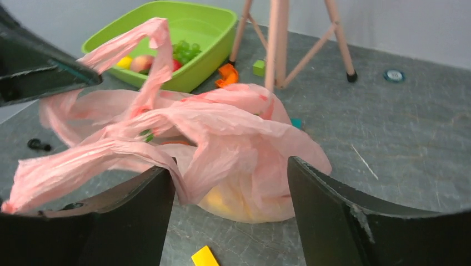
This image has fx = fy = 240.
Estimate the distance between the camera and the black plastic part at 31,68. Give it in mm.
About 214 mm.
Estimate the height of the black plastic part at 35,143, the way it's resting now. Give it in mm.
About 19 mm.
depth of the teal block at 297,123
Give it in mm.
About 414 mm.
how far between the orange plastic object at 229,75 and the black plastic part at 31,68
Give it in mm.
About 378 mm.
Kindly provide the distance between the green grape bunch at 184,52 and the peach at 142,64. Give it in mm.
About 92 mm.
